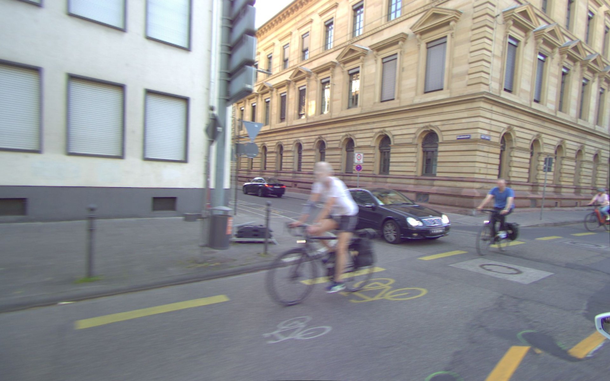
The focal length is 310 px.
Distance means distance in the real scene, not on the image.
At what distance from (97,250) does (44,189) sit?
11.8ft

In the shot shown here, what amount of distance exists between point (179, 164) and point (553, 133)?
22727 mm

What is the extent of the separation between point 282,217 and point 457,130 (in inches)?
404

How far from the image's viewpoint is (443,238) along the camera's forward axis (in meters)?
8.92

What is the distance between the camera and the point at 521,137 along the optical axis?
18193 mm

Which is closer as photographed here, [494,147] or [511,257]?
[511,257]

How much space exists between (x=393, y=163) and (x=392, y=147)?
3.08 ft

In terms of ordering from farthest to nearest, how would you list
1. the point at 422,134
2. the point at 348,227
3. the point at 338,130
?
1. the point at 338,130
2. the point at 422,134
3. the point at 348,227

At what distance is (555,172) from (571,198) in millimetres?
2631

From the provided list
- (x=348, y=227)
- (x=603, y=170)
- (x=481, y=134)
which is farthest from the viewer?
(x=603, y=170)

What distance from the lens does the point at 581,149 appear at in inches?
908

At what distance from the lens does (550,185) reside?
2141cm

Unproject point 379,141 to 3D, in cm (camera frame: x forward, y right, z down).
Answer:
(2111, 490, -336)

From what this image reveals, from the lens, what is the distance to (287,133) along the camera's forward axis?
29.4 m

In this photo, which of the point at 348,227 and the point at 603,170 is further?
the point at 603,170

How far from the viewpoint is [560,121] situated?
20194mm

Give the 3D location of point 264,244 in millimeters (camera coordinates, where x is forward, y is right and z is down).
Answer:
(6438, -885, 1027)

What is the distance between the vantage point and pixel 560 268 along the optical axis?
5.94 m

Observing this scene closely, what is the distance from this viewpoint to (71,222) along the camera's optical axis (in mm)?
8347

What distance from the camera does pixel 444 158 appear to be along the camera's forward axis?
54.8 feet

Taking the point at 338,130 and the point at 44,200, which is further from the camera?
the point at 338,130

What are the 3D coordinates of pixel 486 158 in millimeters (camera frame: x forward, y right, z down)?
(16137, 9226, -1685)

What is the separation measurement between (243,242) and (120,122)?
5169mm
